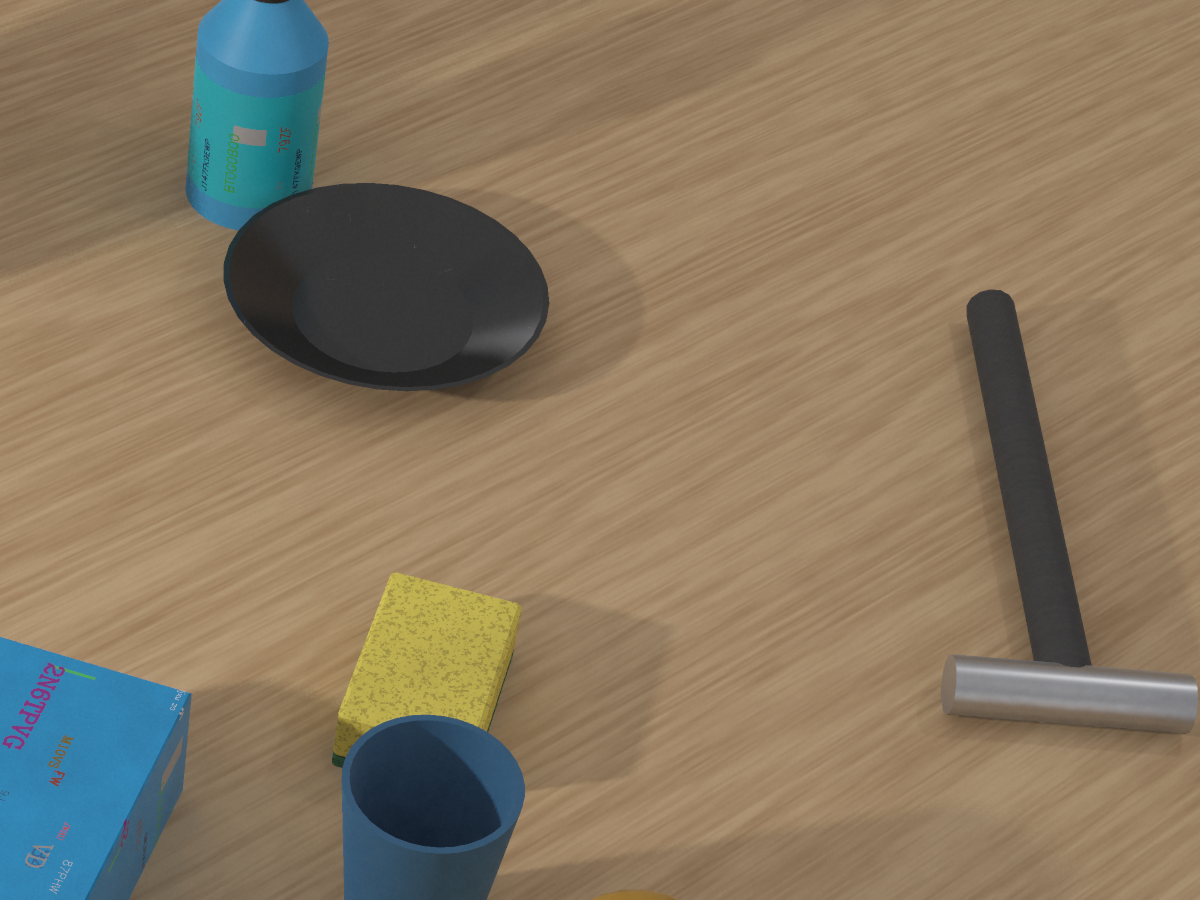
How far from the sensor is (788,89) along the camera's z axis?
170.4cm

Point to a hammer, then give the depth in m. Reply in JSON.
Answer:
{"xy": [1044, 575], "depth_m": 1.400}

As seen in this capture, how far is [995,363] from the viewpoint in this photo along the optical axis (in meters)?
1.512

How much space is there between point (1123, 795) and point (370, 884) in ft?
1.193

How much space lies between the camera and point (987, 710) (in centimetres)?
134.7

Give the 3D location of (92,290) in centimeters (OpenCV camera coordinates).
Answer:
(-24.6, -7.7, 148.4)

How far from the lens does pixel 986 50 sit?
1764mm

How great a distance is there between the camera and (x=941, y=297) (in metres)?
1.584

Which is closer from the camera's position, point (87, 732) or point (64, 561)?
point (87, 732)

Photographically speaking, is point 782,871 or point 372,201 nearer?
point 782,871

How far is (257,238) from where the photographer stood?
150.3 centimetres

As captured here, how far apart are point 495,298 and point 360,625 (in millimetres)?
233

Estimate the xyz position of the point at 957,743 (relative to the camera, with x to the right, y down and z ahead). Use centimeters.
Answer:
(15.7, 12.9, 134.6)

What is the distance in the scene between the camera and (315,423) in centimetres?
143.7

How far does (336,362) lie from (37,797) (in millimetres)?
355

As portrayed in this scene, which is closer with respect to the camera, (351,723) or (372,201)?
(351,723)

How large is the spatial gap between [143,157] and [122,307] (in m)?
0.121

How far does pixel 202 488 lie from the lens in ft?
4.570
